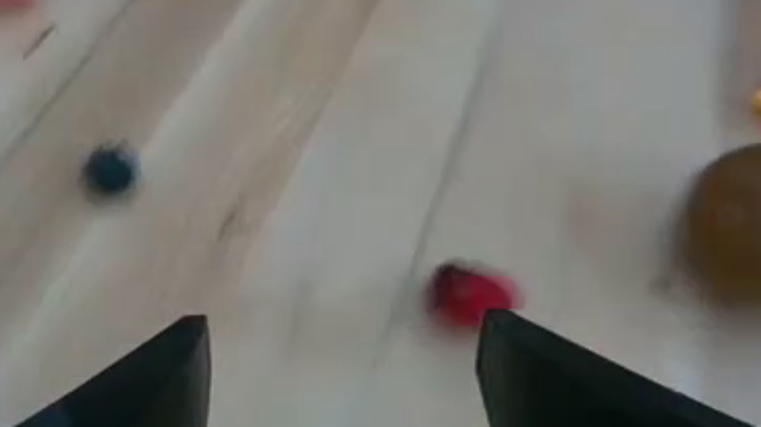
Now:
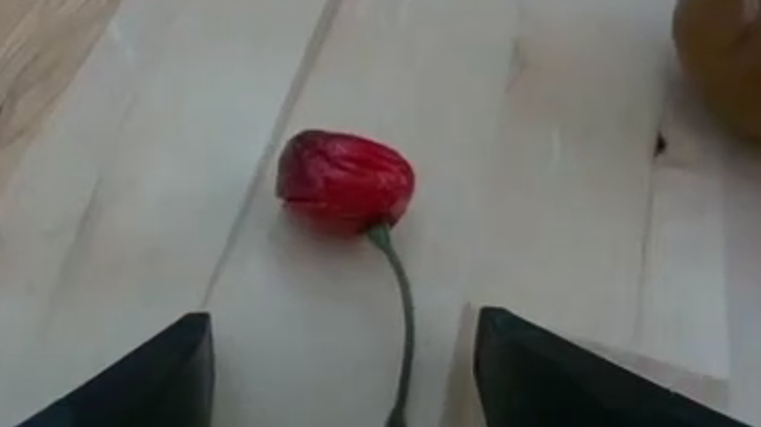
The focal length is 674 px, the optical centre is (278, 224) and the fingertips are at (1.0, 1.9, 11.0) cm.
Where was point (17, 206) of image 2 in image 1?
[253, 282]
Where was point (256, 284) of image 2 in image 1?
[406, 361]
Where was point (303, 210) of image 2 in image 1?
[443, 314]
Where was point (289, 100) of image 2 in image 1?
[424, 226]
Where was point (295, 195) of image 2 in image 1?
[439, 304]
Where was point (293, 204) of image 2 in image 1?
[437, 309]
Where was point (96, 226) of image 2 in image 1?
[305, 303]
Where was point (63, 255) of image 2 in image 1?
[284, 324]
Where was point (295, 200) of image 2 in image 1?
[439, 307]
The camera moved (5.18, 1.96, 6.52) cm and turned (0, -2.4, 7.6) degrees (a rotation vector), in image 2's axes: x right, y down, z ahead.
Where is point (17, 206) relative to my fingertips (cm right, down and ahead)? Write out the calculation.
Same point in image 1: (253, 282)
Lens distortion: small
Corrected for the turn = (253, 282) rotated by (0, 2.4, -7.6) degrees = (289, 283)
Parallax in x = 289 - 17 = 272 px
Pixels from centre = 289 - 278 = 11 px
Depth = (focal length · move right - pixels from centre · move ahead) / parallax = (674 · 5.18 - 11 · 6.52) / 272 = (3491.32 - 71.72) / 272 = 3419.6 / 272 = 12.6 cm
Right of the camera = (x - centre x) · depth / focal length = (17 - 278) · 12.6 / 674 = -4.9 cm
Down from the camera = (y - centre y) · depth / focal length = (206 - 224) · 12.6 / 674 = -0.3 cm
From the fingertips = (right, down, depth) - fingertips = (-4.9, -0.3, 12.6) - (1.0, 1.9, 11.0) = (-5.9, -2.2, 1.6) cm
Between the fingers? no
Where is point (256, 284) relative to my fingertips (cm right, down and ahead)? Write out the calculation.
Same point in image 1: (406, 361)
Lens distortion: small
Corrected for the turn = (406, 361) rotated by (0, 2.4, -7.6) degrees = (453, 342)
Parallax in x = 453 - 256 = 197 px
Pixels from centre = 453 - 278 = 175 px
Depth = (focal length · move right - pixels from centre · move ahead) / parallax = (674 · 5.18 - 175 · 6.52) / 197 = (3491.32 - 1141) / 197 = 2350.32 / 197 = 11.9 cm
Right of the camera = (x - centre x) · depth / focal length = (256 - 278) · 11.9 / 674 = -0.4 cm
Down from the camera = (y - centre y) · depth / focal length = (284 - 224) · 11.9 / 674 = 1.1 cm
From the fingertips = (right, down, depth) - fingertips = (-0.4, 1.1, 11.9) - (1.0, 1.9, 11.0) = (-1.4, -0.8, 0.9) cm
Between the fingers? maybe
